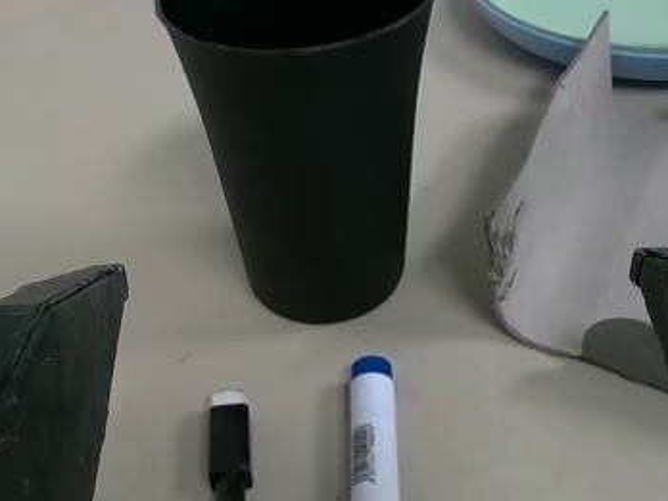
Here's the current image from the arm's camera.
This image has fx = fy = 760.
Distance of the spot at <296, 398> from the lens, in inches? 9.2
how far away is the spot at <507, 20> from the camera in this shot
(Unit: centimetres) 36.4
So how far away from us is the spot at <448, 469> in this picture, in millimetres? 213
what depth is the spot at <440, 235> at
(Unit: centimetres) 28.1
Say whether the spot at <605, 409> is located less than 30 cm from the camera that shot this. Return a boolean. True
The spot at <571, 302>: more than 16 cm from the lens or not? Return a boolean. True
